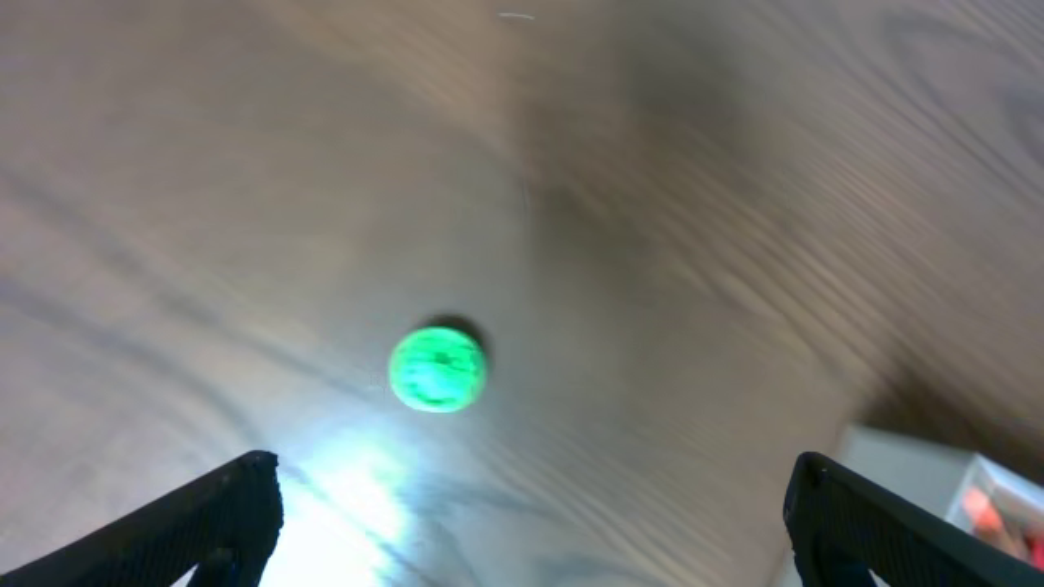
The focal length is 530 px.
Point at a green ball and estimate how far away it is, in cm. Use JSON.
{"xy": [436, 366], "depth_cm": 32.5}
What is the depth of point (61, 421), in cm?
32.8
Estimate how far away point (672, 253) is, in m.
0.37
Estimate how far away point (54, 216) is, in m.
0.34
